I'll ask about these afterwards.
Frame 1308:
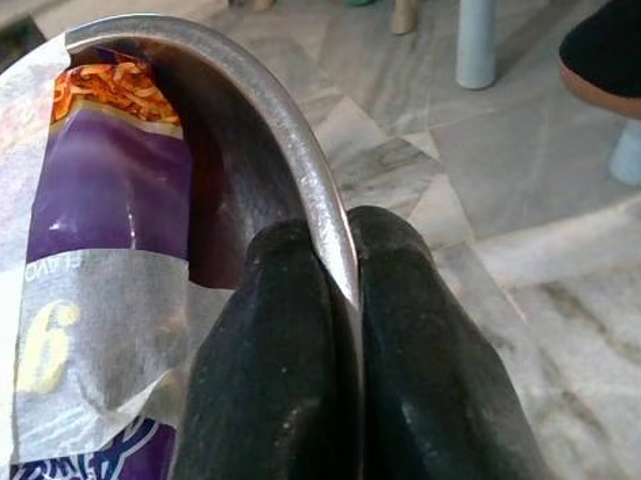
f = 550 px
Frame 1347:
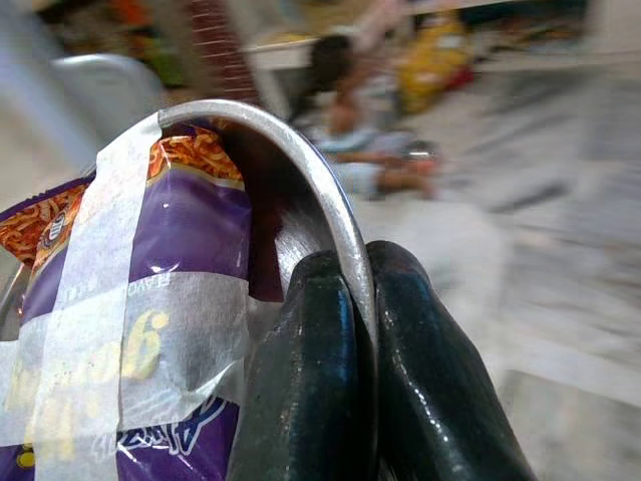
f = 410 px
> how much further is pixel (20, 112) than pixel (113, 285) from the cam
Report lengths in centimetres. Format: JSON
{"estimate_cm": 40.5}
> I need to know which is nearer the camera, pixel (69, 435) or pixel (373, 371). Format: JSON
{"estimate": "pixel (373, 371)"}
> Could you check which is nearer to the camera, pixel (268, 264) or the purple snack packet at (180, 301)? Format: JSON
{"estimate": "purple snack packet at (180, 301)"}
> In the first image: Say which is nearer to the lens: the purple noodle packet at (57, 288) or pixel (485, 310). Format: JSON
{"estimate": "purple noodle packet at (57, 288)"}
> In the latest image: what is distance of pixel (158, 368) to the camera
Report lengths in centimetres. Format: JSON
{"estimate_cm": 8.9}
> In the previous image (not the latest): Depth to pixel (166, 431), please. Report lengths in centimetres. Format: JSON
{"estimate_cm": 9.0}
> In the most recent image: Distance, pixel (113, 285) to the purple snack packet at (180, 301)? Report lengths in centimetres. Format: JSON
{"estimate_cm": 2.4}
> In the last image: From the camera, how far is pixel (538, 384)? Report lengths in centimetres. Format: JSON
{"estimate_cm": 81.8}
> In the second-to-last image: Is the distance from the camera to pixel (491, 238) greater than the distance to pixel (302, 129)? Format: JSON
{"estimate": true}
